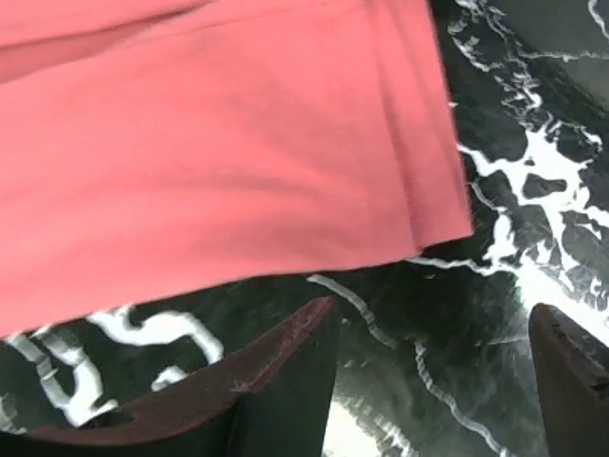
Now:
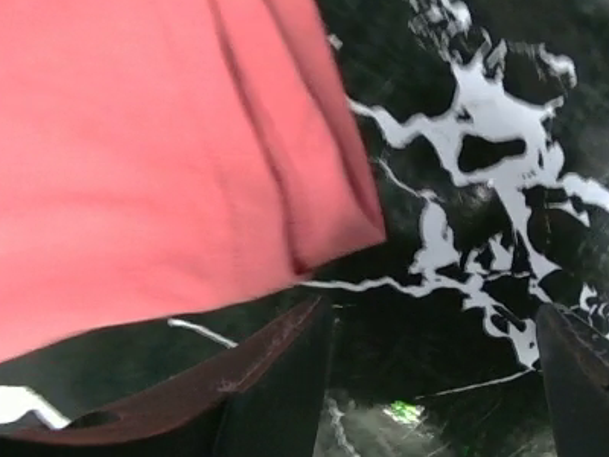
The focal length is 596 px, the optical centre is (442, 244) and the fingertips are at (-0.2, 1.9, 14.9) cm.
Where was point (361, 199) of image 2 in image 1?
[458, 206]
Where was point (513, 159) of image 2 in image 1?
[558, 192]
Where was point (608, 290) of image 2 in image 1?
[608, 281]
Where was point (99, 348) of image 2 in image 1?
[253, 292]
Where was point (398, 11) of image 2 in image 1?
[495, 90]
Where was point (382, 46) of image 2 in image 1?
[483, 111]
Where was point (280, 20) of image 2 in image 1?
[422, 86]
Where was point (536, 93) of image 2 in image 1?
[576, 153]
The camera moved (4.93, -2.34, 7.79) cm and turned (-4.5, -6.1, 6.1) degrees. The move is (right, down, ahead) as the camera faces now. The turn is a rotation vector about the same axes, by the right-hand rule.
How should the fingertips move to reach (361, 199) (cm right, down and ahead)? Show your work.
Match in image 1: (458, 206)
Lens distortion: small
With the camera's turn undone = (458, 206) rotated by (4.5, 6.1, -6.1) degrees = (515, 153)
Shift in x = 515 - 361 = 154 px
Pixels from centre = 515 - 442 = 73 px
Depth = (focal length × move right - pixels from centre × move ahead) / shift = (596 × 4.93 - 73 × 7.79) / 154 = (2938.28 - 568.67) / 154 = 2369.61 / 154 = 15.4 cm
Right of the camera = (x - centre x) × depth / focal length = (361 - 442) × 15.4 / 596 = -2.1 cm
Down from the camera = (y - centre y) × depth / focal length = (199 - 244) × 15.4 / 596 = -1.2 cm
Offset = (right, down, depth) - fingertips = (-2.1, -1.2, 15.4) - (-0.2, 1.9, 14.9) = (-1.9, -3.1, 0.5) cm
Would closing now pinch that exact spot? no
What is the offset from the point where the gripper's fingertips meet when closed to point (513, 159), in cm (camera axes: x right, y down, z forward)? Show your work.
Match in image 1: (558, 192)
Lens distortion: small
With the camera's turn undone = (558, 192) rotated by (4.5, 6.1, -6.1) degrees = (618, 126)
Shift in x = 618 - 513 = 105 px
Pixels from centre = 618 - 442 = 176 px
Depth = (focal length × move right - pixels from centre × move ahead) / shift = (596 × 4.93 - 176 × 7.79) / 105 = (2938.28 - 1371.04) / 105 = 1567.24 / 105 = 14.9 cm
Right of the camera = (x - centre x) × depth / focal length = (513 - 442) × 14.9 / 596 = 1.8 cm
Down from the camera = (y - centre y) × depth / focal length = (159 - 244) × 14.9 / 596 = -2.1 cm
Offset = (right, down, depth) - fingertips = (1.8, -2.1, 14.9) - (-0.2, 1.9, 14.9) = (2.0, -4.0, 0.0) cm
Would closing now pinch that exact spot? no
